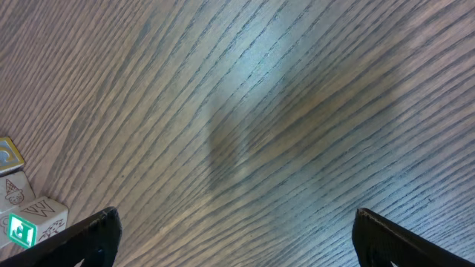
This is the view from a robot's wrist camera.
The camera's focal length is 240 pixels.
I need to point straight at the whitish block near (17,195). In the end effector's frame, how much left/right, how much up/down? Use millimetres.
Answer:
Left 206 mm / down 77 mm
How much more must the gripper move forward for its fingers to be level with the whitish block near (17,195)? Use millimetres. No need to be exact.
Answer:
107 mm
